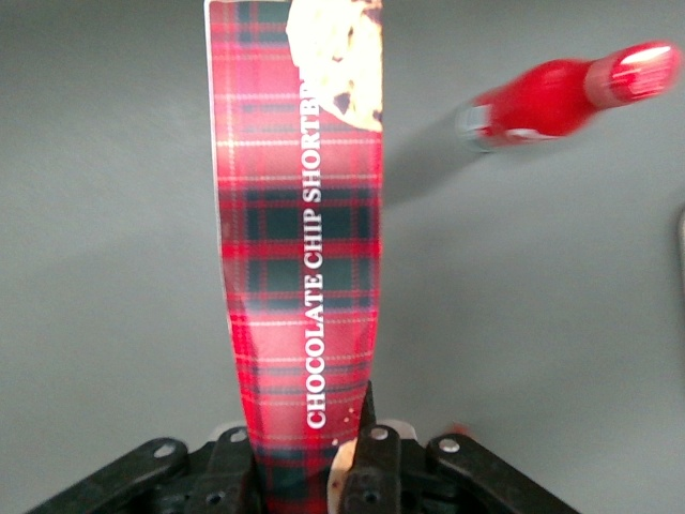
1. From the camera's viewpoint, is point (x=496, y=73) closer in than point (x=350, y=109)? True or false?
false
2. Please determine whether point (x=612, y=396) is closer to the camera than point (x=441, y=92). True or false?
false
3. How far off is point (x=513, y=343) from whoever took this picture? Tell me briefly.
The photo places point (x=513, y=343) at a depth of 17.3 inches.
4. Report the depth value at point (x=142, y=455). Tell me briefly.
Point (x=142, y=455) appears at a camera distance of 4.2 inches.
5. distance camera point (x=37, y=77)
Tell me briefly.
In camera coordinates, point (x=37, y=77) has a depth of 14.1 inches.
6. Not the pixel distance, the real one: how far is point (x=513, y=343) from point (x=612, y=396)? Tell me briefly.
Point (x=513, y=343) and point (x=612, y=396) are 5.5 inches apart.
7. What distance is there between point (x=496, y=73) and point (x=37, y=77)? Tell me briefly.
From point (x=496, y=73) to point (x=37, y=77) it is 16.3 inches.
